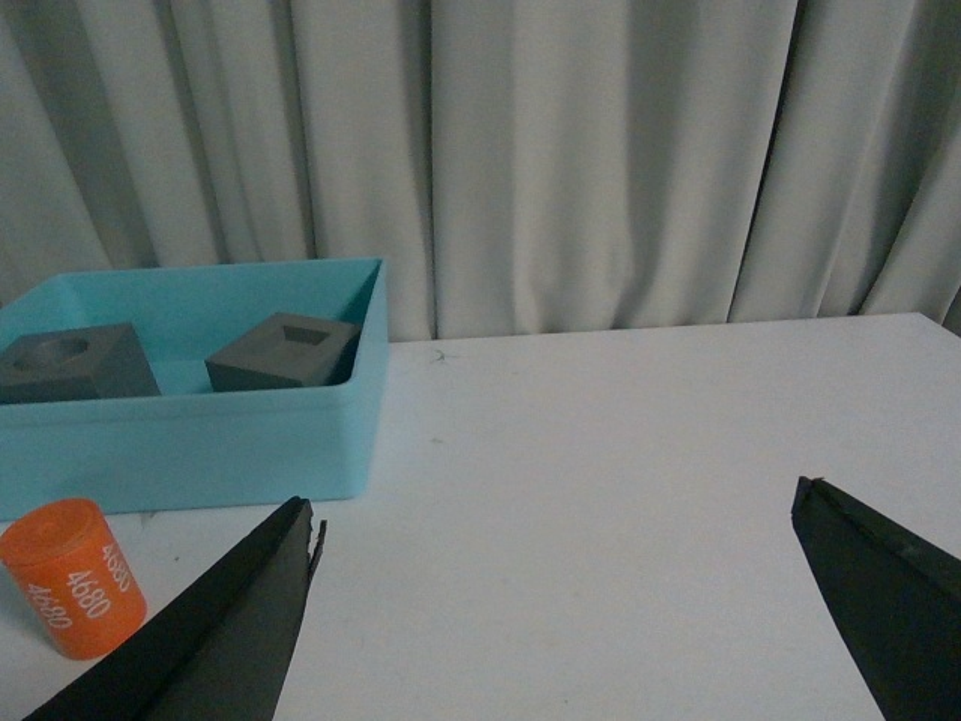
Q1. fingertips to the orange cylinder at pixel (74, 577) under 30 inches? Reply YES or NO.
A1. YES

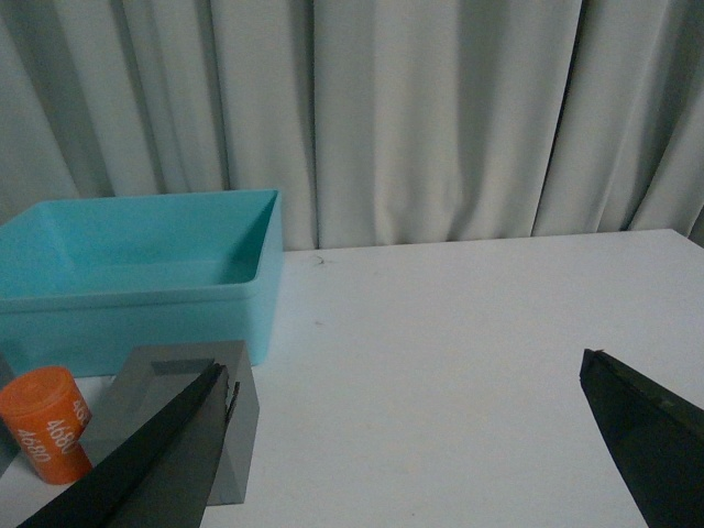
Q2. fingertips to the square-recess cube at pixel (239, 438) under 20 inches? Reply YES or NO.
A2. YES

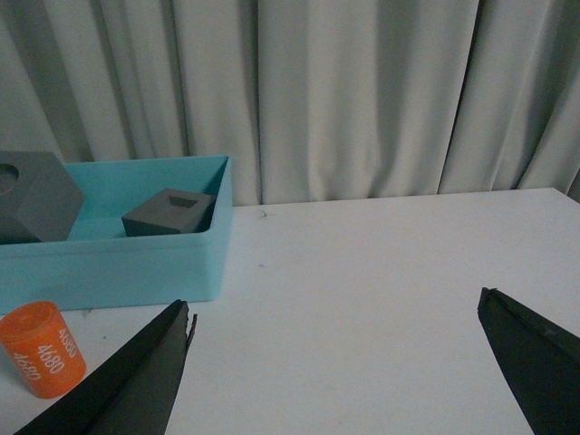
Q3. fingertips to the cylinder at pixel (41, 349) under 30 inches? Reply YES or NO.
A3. YES

